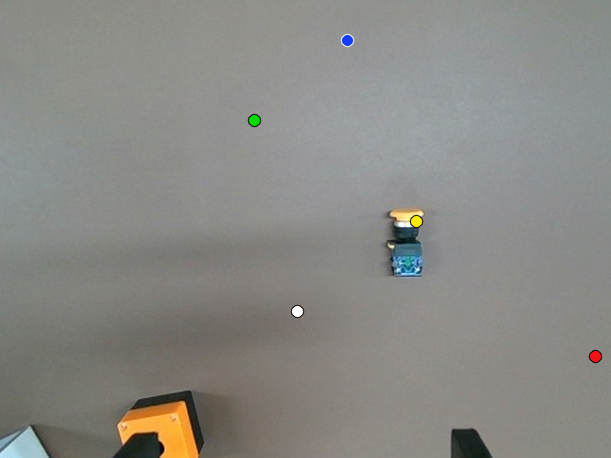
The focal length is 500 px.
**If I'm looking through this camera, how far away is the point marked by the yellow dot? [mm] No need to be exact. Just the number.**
562

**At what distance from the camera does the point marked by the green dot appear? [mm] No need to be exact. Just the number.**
585

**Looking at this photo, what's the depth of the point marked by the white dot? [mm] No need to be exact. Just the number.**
605

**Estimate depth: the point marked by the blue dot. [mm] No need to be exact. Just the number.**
571

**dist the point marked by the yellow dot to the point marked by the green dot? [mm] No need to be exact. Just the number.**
220

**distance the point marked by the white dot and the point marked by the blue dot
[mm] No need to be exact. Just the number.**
323

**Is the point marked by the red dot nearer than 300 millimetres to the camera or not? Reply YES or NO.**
NO

